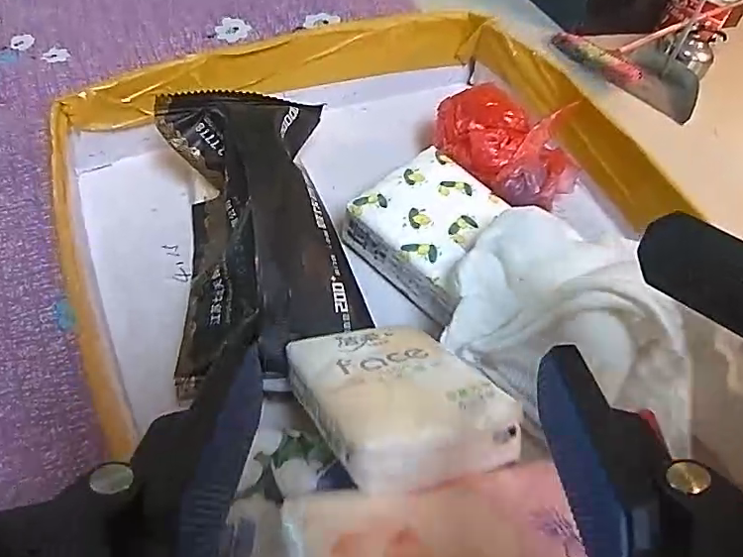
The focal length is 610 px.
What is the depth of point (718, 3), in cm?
202.8
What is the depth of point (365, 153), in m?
0.285
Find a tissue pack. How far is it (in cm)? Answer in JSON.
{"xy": [427, 213], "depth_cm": 23.3}
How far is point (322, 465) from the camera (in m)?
0.159
